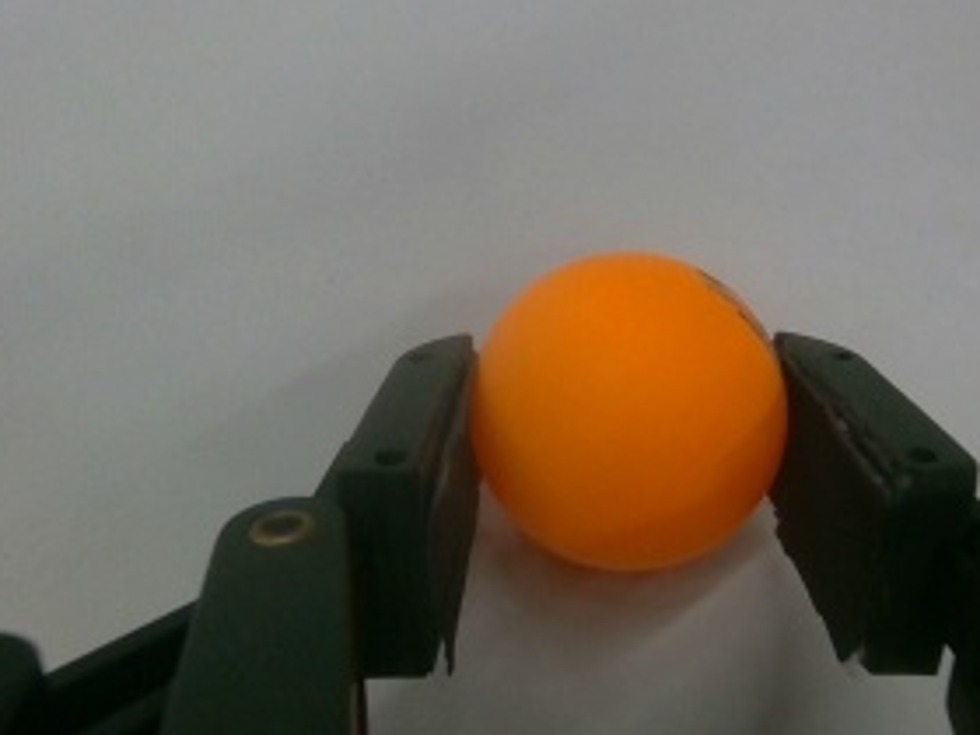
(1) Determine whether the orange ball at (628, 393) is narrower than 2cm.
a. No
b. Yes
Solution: a
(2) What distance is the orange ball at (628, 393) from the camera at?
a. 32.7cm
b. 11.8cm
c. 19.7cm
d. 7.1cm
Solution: d
